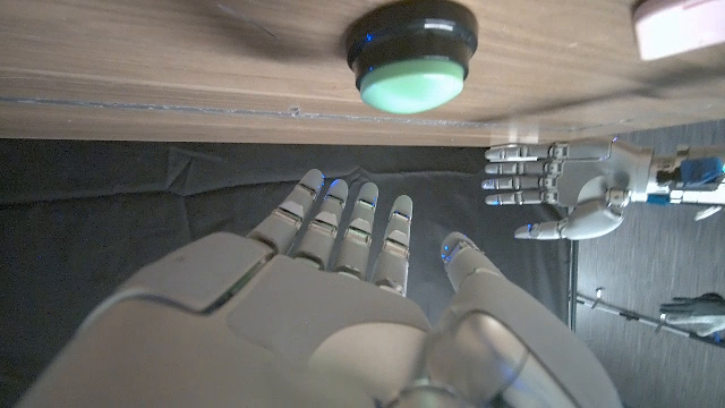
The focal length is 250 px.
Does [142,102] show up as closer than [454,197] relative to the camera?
Yes

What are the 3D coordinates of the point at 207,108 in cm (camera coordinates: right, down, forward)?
(-19.0, -11.6, 30.1)

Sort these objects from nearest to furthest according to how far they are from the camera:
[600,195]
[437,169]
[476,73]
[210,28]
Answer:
[210,28], [476,73], [600,195], [437,169]

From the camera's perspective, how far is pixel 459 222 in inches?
30.95

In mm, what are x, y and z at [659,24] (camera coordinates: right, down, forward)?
(171, -102, 147)

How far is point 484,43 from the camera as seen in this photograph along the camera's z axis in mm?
181

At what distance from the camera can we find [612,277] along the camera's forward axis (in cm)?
169.4

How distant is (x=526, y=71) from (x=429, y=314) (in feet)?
2.20

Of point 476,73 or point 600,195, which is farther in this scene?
point 600,195

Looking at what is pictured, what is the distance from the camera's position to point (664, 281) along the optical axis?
1666 millimetres

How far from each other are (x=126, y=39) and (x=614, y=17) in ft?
1.01

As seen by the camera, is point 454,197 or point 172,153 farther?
point 454,197

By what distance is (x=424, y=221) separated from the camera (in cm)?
74.0

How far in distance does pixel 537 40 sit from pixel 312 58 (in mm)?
165

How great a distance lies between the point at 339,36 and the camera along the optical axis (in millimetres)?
165

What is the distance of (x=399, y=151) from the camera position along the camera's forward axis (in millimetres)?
699

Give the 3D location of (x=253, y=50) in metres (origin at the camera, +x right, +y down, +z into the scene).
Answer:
(-0.080, -0.105, 0.176)

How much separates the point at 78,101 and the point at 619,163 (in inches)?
24.69

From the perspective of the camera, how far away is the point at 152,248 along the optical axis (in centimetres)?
52.3

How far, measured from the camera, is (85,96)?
0.25 metres

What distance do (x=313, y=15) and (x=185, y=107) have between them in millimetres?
237

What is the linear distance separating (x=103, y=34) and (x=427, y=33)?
0.19m

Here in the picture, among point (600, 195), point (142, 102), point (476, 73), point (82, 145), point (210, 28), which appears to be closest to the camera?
point (210, 28)
